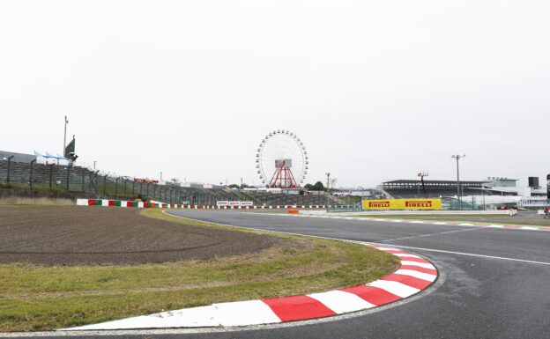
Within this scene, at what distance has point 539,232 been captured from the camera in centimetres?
1336

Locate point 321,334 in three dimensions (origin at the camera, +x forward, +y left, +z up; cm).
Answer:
(337, -44, -157)

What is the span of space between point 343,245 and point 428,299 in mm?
4721

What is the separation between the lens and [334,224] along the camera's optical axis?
742 inches

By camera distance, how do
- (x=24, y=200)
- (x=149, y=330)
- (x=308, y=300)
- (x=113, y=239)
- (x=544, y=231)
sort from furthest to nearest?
(x=24, y=200) → (x=544, y=231) → (x=113, y=239) → (x=308, y=300) → (x=149, y=330)

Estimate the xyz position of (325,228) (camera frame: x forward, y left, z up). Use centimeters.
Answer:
(1582, -226, -264)

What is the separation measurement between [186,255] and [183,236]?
314 centimetres

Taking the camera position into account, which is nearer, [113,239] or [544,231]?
[113,239]

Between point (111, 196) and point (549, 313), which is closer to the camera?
point (549, 313)

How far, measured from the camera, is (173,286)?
4.91m

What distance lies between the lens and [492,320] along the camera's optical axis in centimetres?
375

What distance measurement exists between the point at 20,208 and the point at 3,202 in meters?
6.50

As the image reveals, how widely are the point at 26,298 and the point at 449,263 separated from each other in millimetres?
7182

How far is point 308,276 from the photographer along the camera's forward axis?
570 cm

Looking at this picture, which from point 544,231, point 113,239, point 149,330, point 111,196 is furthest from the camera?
point 111,196

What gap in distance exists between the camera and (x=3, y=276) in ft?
16.8

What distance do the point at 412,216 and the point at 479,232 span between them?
1868 cm

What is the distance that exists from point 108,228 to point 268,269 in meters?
7.48

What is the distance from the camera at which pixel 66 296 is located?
14.3 ft

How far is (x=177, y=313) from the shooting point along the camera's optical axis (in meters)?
3.82

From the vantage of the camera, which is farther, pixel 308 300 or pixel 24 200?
pixel 24 200

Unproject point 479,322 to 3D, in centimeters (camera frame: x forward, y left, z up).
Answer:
(367, -212, -159)

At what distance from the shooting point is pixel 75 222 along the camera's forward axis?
12984 millimetres
